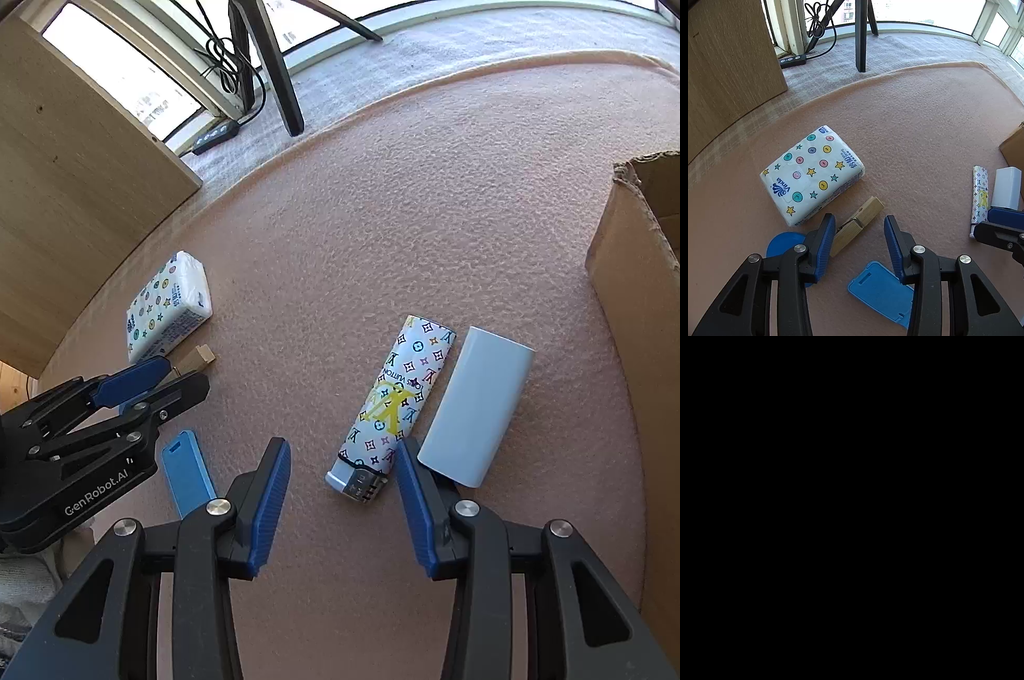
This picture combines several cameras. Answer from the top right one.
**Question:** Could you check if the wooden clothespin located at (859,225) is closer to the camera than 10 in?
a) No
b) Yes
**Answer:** b

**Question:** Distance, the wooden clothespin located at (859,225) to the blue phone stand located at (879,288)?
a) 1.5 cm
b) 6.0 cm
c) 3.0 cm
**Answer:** b

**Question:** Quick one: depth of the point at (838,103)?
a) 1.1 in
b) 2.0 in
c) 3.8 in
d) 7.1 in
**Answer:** d

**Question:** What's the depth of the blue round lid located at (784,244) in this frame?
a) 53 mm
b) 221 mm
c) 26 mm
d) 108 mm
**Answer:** d

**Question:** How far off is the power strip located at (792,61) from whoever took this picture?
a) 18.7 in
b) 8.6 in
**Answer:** b

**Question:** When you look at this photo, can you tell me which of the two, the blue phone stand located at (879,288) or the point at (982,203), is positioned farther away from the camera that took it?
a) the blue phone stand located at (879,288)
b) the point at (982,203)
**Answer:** b

